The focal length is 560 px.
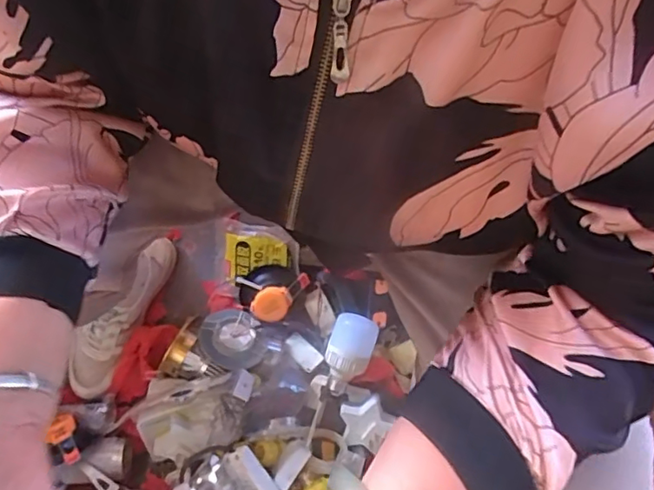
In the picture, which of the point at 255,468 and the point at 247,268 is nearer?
the point at 255,468

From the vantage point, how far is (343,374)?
74.4 centimetres

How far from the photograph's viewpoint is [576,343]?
0.967 feet

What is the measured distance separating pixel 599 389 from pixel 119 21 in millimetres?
296

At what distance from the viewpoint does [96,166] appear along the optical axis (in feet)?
1.114

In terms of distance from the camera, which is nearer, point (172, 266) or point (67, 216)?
point (67, 216)

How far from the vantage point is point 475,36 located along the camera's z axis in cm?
21.1

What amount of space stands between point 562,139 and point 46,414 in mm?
273

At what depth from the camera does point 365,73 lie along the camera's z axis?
0.242 metres

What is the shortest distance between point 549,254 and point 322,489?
51.1 centimetres

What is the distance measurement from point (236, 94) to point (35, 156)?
143 millimetres

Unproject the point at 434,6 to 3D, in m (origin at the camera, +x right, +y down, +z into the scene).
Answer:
(0.040, -0.089, 0.210)

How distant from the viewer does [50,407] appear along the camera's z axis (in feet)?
0.948

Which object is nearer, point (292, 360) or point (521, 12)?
point (521, 12)

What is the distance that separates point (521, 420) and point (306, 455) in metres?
0.464

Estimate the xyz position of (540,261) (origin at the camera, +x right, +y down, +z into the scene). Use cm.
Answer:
(12.1, 0.9, 32.7)

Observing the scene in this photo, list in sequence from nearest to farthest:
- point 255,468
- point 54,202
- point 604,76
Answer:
point 604,76 → point 54,202 → point 255,468

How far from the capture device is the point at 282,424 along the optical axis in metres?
0.724

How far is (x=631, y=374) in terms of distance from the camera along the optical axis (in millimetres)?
294

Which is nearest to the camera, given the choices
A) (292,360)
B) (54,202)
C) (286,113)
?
(286,113)

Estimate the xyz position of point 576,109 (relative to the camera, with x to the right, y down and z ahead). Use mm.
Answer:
(89, -48, 204)

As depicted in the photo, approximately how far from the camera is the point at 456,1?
8.00 inches

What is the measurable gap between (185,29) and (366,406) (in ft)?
1.997
